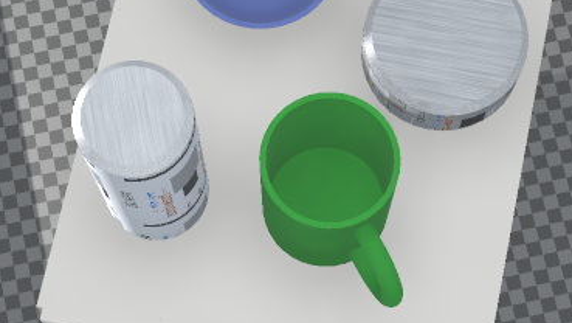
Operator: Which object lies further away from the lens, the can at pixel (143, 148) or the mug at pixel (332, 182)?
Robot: The farther one is the mug.
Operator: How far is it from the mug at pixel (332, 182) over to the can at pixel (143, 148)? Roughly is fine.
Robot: My estimate is 16 cm.
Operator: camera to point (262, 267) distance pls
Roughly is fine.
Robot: 76 cm from the camera.
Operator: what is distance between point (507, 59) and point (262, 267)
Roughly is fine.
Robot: 16 cm
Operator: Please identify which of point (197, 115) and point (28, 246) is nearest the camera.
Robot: It's point (197, 115).
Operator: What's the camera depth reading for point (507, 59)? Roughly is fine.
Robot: I'd estimate 75 cm.
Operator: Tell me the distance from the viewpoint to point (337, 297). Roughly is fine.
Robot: Somewhere near 75 cm.
